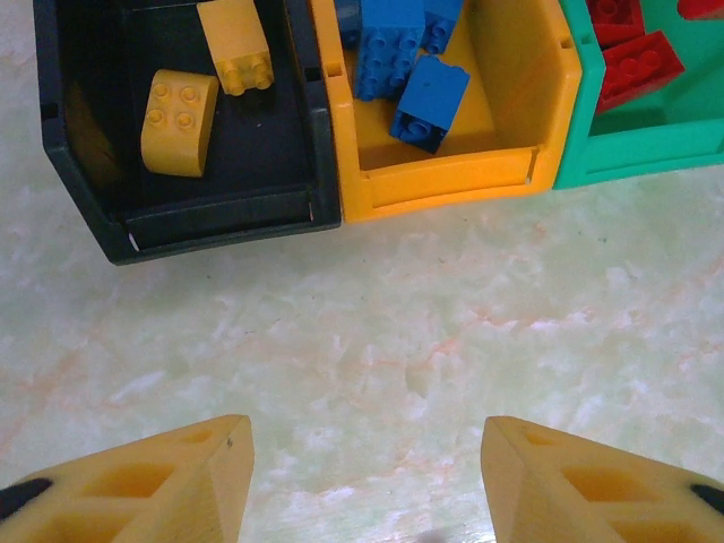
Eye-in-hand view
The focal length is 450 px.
<question>Do I correct left or right to get aligned with the black bin @ (68, 170)?</question>
<answer>left</answer>
<question>Still short of the black bin @ (68, 170) after the jaws advance 70 millimetres straight ahead? Yes or no?</question>
<answer>yes</answer>
<question>Should the arm shift up or down, in the image from its camera, to be aimed at the black bin @ (68, 170)?</question>
<answer>up</answer>
